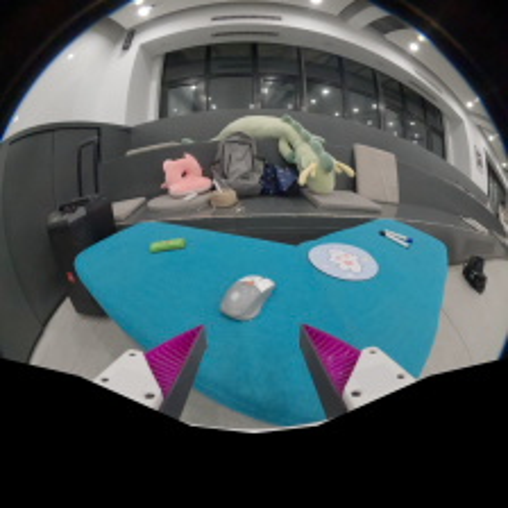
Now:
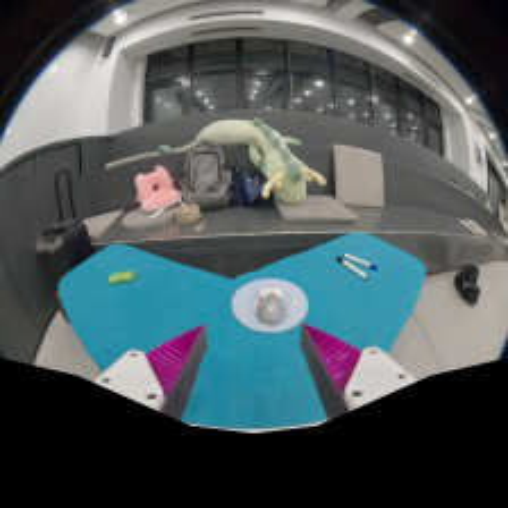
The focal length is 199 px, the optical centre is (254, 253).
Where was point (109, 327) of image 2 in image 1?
[163, 291]
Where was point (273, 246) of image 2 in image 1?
[314, 227]
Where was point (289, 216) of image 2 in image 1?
[323, 203]
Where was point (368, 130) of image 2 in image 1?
[378, 134]
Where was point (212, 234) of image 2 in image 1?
[255, 214]
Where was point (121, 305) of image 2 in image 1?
[174, 268]
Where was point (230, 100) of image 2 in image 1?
[246, 103]
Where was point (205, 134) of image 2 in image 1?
[232, 128]
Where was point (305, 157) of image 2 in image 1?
[332, 152]
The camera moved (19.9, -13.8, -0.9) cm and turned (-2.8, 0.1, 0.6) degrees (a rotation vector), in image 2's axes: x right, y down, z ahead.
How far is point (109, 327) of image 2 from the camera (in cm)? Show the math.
Same point in image 1: (163, 291)
Lens distortion: too large to triangulate
Depth by eye ≈ 40.3 cm
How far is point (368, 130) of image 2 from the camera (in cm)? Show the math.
Same point in image 1: (378, 134)
Lens distortion: too large to triangulate
Depth by eye ≈ 160.7 cm
